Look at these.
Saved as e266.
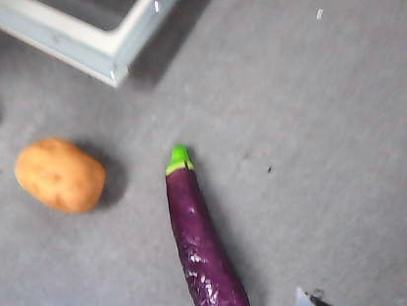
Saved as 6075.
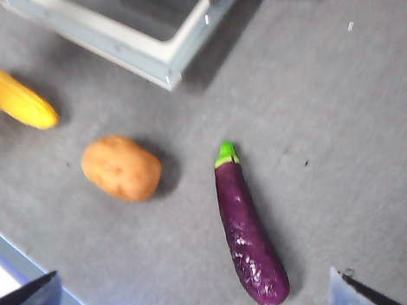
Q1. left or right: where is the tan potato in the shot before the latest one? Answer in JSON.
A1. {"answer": "left"}

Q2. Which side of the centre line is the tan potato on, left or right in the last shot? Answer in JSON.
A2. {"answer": "left"}

